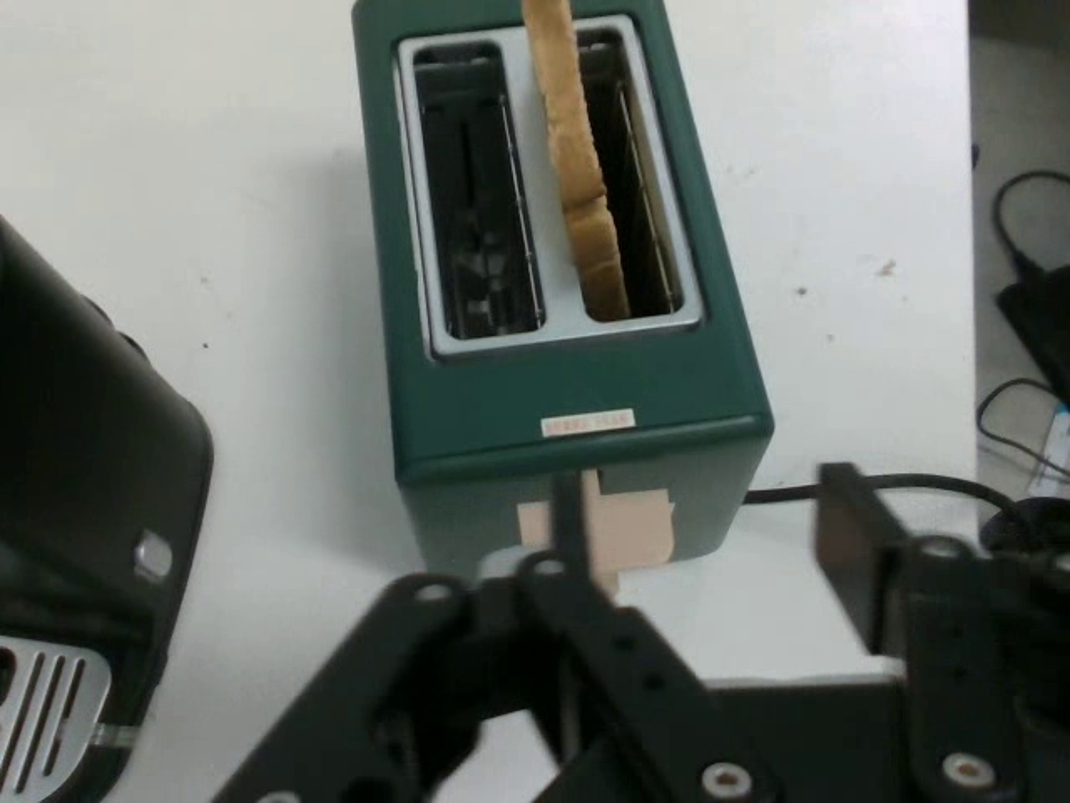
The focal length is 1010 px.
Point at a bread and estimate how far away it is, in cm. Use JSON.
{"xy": [577, 158], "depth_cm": 31.9}
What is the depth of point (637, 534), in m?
0.328
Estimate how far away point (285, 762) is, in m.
0.105
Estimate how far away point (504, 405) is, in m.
0.328
